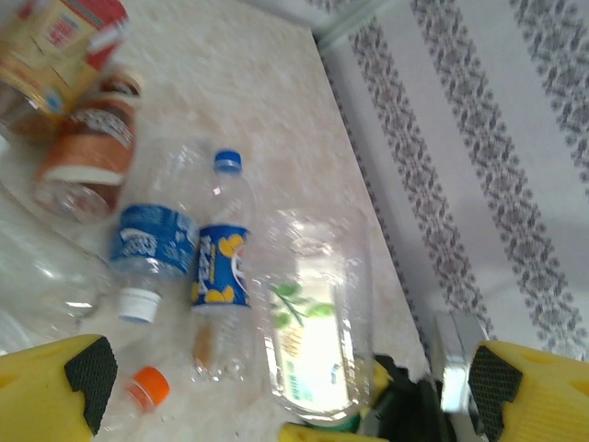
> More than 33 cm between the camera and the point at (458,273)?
Yep
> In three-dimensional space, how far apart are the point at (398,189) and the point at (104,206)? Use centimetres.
58.8 cm
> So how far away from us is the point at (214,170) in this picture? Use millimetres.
408 mm
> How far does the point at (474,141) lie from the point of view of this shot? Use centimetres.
63.2 cm
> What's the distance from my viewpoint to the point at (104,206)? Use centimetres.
27.1 cm
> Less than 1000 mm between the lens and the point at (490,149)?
Yep
